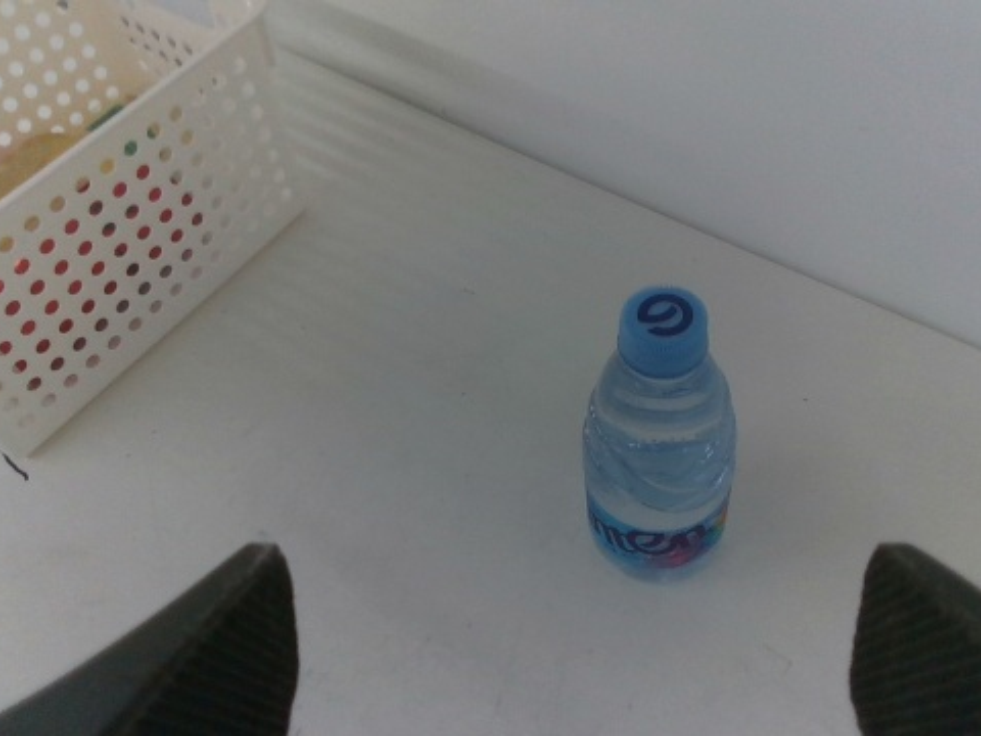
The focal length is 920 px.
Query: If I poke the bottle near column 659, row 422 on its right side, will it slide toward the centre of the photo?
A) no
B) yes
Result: B
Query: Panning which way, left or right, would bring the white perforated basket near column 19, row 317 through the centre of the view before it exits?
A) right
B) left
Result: B
